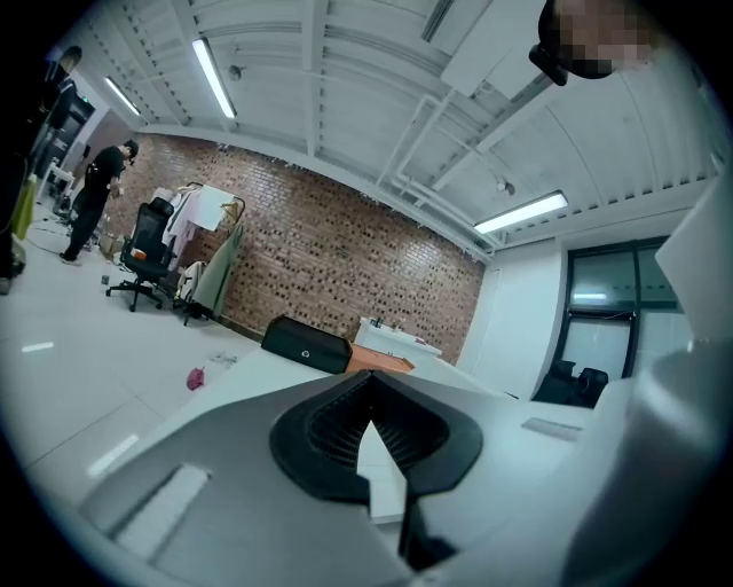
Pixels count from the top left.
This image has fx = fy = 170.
**Question:** dist the spot at x=357, y=281 to the spot at x=505, y=291 (cm)?
**Answer:** 222

**Question:** Is it the spot at x=357, y=281 or the spot at x=223, y=261 that's closer to the camera?
**Answer:** spot at x=223, y=261

**Question:** How far off is the spot at x=238, y=206 from whoever took this picture (cm)?
**Answer:** 162

**Question:** At what distance from the camera does the spot at x=505, y=291 appear (cm)?
**Answer:** 221

